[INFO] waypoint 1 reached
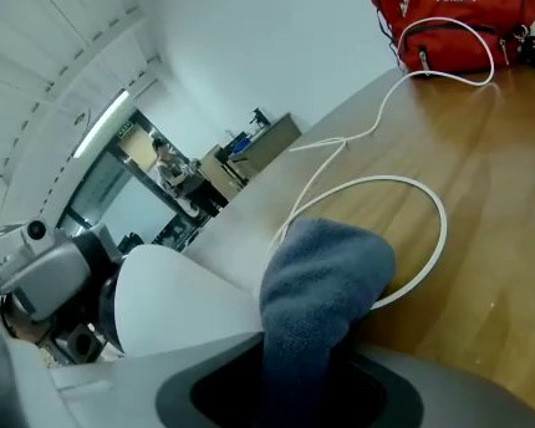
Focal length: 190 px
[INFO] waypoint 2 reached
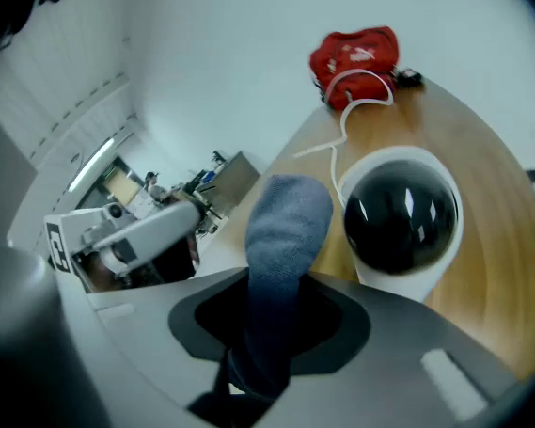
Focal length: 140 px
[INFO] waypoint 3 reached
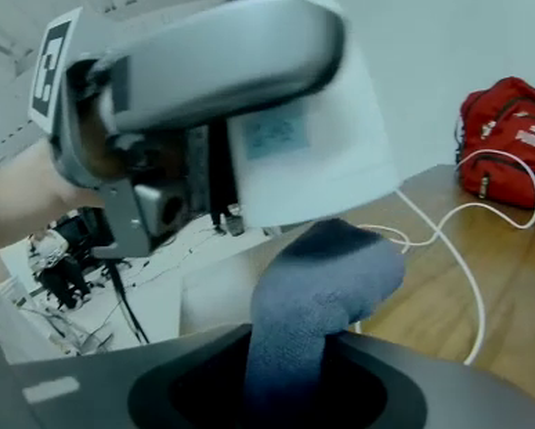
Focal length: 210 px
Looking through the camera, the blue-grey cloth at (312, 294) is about 62mm away.
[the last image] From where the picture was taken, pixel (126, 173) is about 118mm away.
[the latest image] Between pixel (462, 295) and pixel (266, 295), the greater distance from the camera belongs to pixel (462, 295).
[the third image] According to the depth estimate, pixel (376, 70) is 803mm from the camera.
